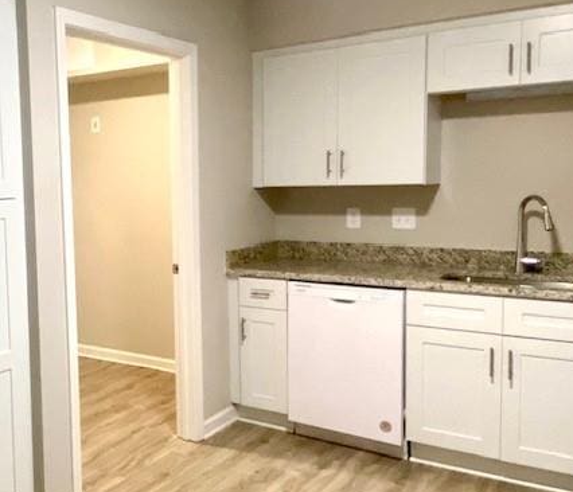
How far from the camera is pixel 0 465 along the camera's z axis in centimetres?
242

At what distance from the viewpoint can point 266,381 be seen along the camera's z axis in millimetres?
3651

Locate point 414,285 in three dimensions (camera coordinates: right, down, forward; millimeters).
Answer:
(600, 187, 3128)

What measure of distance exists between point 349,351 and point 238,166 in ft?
4.01

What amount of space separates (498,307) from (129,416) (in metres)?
2.22

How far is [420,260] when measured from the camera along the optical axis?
12.2 feet

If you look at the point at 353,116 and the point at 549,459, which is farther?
the point at 353,116

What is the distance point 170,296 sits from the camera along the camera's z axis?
4790 mm

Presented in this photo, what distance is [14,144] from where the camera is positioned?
2.43m

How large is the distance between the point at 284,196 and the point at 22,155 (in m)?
1.93

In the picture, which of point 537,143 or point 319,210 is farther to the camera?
point 319,210

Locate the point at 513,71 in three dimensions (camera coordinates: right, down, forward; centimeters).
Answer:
(104, -80, 312)

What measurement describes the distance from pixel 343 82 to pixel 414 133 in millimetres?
487

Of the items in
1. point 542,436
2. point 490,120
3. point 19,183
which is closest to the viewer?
point 19,183

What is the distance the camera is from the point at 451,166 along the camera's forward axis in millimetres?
3605

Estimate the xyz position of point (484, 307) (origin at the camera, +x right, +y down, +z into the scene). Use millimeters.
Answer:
(882, 273, 2980)

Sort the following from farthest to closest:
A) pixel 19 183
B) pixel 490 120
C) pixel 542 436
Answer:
pixel 490 120 → pixel 542 436 → pixel 19 183

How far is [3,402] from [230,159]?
182cm

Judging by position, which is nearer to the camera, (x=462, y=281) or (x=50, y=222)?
(x=50, y=222)

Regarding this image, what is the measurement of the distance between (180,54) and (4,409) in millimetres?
1853

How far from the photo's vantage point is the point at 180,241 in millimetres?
3448

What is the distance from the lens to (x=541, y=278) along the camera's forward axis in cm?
323

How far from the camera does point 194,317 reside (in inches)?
137
